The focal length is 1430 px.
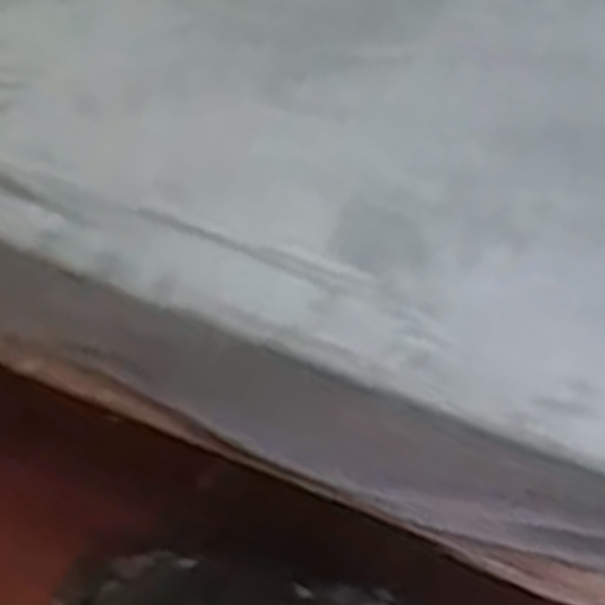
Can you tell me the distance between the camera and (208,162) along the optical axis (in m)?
1.315

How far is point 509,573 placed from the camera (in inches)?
49.87

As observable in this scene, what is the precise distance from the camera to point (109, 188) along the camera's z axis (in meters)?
1.299

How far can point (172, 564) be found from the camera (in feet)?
4.349

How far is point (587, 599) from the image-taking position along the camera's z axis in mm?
1261

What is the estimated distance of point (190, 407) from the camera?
135.2 centimetres

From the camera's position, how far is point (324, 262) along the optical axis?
4.059 ft

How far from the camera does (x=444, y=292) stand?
121.0 centimetres

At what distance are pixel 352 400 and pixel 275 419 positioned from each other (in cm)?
8.7

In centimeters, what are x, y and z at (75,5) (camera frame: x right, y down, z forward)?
(-22.3, -29.0, 140.7)

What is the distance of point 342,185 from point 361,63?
15.0cm

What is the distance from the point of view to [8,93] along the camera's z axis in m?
1.358

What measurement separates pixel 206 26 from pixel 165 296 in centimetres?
32.4

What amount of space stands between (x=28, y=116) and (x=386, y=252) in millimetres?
368

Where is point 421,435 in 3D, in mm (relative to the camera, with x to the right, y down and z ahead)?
(103, 116, 1238)

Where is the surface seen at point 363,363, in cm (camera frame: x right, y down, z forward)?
(5.0, 5.1, 118.0)

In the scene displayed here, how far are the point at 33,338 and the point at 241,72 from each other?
0.330 metres
